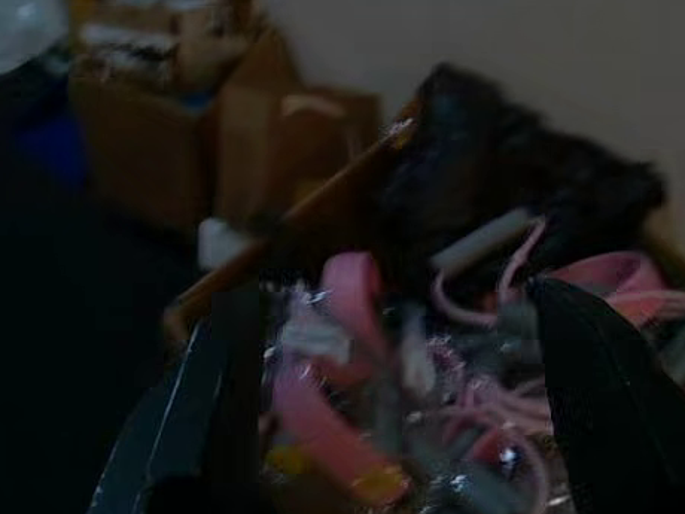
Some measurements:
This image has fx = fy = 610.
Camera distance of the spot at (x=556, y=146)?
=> It's 670 mm away.
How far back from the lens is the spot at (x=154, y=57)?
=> It's roughly 904 mm from the lens.
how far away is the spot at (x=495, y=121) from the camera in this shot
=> It's about 655 mm away.
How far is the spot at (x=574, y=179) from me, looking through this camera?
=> About 647 mm.
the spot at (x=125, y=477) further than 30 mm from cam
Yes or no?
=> yes
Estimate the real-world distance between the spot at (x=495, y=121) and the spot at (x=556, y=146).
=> About 78 mm apart.
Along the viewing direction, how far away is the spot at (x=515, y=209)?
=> 629 mm or so.
